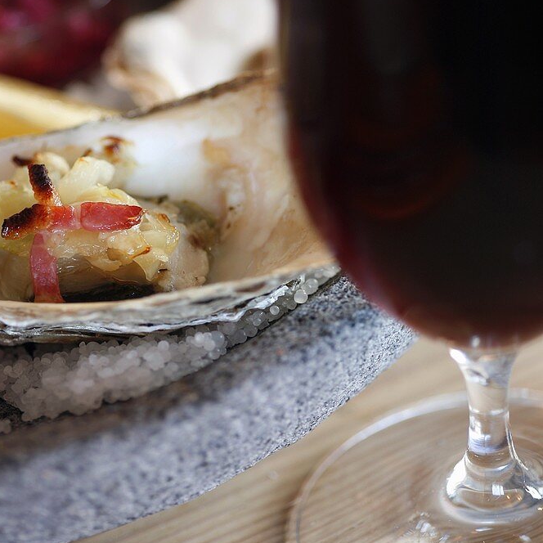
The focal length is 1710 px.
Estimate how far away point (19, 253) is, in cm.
30.4
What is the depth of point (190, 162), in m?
0.318
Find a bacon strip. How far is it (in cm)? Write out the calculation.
Position in the image: (71, 219)
Edge pixels: (2, 226), (141, 213)
Span in pixels = √((141 - 2)² + (226 - 213)²) = 140 px
Actual span ≈ 2.5 cm
Distance from the camera = focal length · actual span / span in pixels = 1710 · 2.5 / 140 = 30.5 cm
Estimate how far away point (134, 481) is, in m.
0.270
